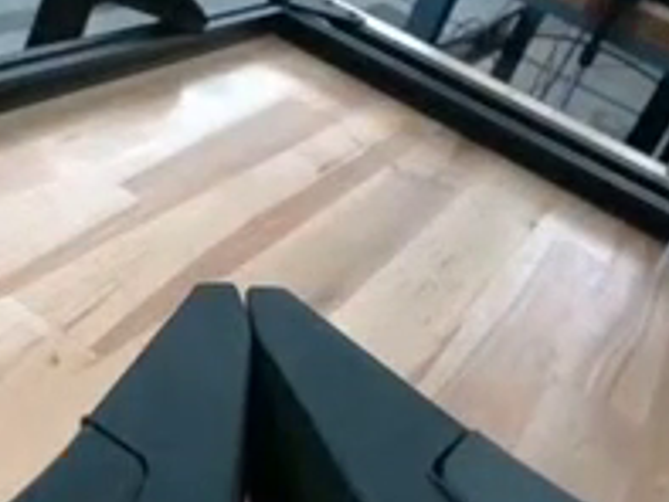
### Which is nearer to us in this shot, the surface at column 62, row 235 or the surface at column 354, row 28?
The surface at column 62, row 235

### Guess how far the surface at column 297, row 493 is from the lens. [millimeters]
Approx. 83 mm

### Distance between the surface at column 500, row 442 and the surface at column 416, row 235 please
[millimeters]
Approx. 166 mm

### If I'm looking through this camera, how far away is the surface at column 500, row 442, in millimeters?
Approx. 456 mm

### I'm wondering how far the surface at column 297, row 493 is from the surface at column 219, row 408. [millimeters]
Approx. 10 mm

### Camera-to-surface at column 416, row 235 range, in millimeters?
Approx. 597 mm

